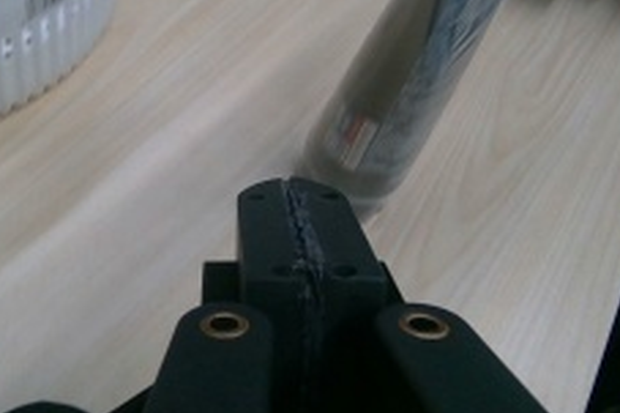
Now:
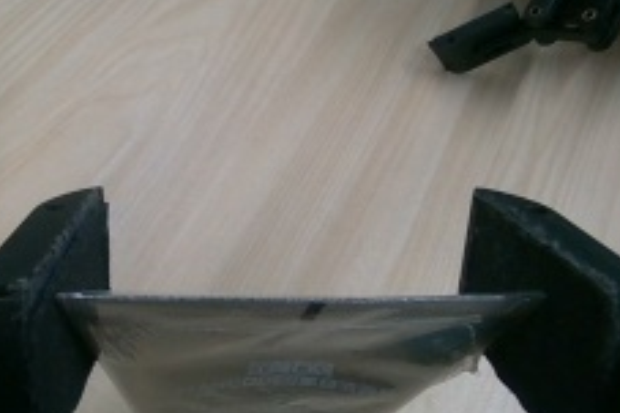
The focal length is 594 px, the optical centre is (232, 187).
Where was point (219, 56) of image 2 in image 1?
out of view
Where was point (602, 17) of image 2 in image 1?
out of view
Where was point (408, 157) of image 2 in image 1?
hidden
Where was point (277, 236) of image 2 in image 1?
[348, 55]
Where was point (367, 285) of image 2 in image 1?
hidden
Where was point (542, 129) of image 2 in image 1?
[570, 29]
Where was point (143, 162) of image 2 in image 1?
out of view
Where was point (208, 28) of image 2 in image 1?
out of view
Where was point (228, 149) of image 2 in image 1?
out of view
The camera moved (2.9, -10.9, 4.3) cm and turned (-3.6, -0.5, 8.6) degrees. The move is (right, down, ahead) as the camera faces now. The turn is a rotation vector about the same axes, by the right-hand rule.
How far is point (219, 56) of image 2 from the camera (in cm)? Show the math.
Same point in image 1: out of view, so can't triangulate
Depth by eye ≈ 28.6 cm
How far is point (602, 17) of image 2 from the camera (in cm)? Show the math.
Same point in image 1: out of view, so can't triangulate
Depth by eye ≈ 23.4 cm
